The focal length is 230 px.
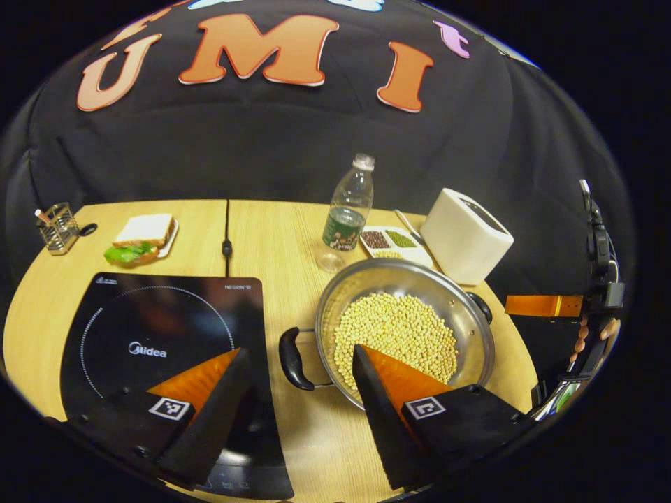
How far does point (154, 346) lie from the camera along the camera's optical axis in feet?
0.51

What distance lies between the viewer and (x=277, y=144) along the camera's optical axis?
476 mm

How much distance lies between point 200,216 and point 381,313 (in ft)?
1.50

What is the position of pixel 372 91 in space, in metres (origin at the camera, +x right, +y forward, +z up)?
(0.119, 0.419, 0.455)

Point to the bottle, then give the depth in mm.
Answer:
(349,210), 339 mm

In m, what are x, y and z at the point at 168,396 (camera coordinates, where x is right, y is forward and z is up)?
(-0.070, 0.056, -0.075)

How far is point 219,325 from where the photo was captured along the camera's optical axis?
0.21 meters

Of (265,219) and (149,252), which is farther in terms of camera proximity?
(265,219)

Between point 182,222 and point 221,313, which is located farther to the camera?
point 182,222

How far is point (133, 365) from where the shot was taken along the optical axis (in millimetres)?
126

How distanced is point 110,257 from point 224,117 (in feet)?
1.41

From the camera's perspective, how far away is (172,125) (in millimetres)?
343

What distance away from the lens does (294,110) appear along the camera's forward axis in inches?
16.53

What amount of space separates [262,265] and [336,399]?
0.28 meters

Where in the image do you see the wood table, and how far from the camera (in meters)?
(282, 230), 0.487 meters

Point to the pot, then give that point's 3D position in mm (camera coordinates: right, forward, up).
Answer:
(405, 327), at (119, 332, -139)

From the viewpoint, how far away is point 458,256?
443mm

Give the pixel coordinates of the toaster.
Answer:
(468,234)

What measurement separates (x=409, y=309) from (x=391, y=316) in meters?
0.04

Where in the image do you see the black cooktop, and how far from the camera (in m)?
(164,336), 0.172 m

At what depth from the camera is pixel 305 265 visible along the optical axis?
416mm

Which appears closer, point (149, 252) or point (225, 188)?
point (149, 252)
